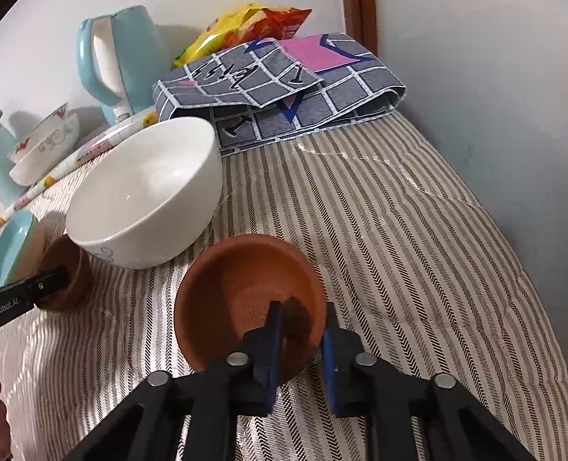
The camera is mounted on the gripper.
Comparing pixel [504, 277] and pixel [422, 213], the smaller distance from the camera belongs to pixel [504, 277].
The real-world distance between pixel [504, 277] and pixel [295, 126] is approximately 0.219 m.
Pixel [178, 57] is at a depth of 0.340 m.
